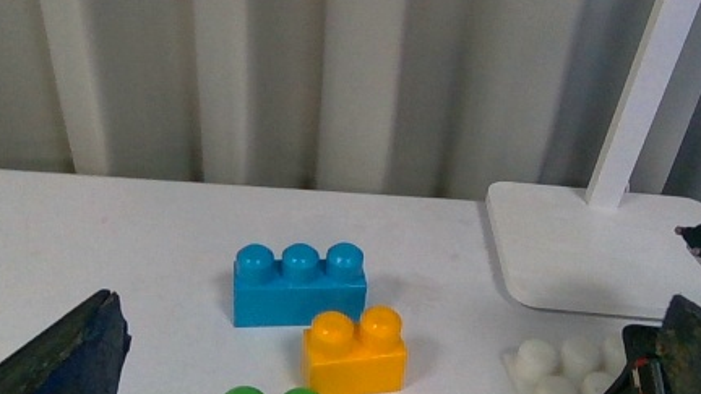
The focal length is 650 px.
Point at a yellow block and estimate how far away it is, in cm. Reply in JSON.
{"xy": [357, 352], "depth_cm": 41.6}
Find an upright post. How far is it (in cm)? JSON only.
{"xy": [654, 39], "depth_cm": 51.1}
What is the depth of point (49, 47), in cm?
62.3
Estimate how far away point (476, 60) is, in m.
0.643
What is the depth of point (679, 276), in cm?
55.3
